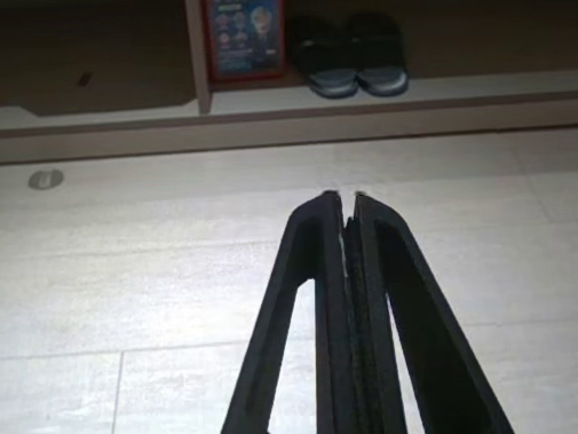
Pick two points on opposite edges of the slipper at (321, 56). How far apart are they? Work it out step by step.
Physical span: about 11.0 cm
Edge pixels: (292, 64), (351, 50)
Apparent span = sqrt((351 - 292)^2 + (64 - 50)^2) = 61 px
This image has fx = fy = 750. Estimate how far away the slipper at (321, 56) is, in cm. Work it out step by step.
Depth = focal length * physical span / apparent span = 750 * 11.0 / 61 = 135.2 cm
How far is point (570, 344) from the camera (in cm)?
96.8
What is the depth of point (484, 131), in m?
1.33
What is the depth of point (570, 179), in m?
1.23
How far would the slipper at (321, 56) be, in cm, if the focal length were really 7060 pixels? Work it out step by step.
Depth = focal length * physical span / apparent span = 7060 * 11.0 / 61 = 1273.1 cm
